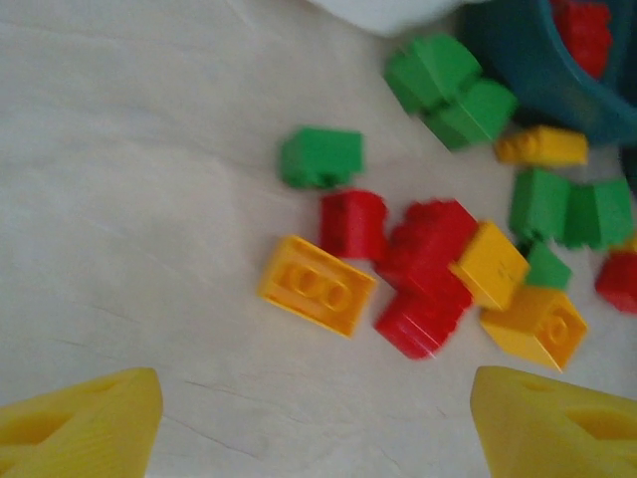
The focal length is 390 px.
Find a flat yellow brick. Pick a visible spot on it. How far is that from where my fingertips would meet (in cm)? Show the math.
Where the fingertips would meet: pixel (316, 388), depth ≈ 9.3 cm
Flat yellow brick: pixel (318, 284), depth ≈ 18.1 cm
Ahead = object depth − fingertip depth = 18.1 − 9.3 = 8.8 cm
Right of the fingertips ≈ 0.2 cm
Down from the fingertips ≈ -1.5 cm
Straight-line distance = √(ahead² + right² + down²) = √(8.8² + 0.2² + (-1.5)²) = 8.9 cm
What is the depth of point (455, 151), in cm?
23.6
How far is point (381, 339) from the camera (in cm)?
21.6
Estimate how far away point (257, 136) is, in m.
0.192
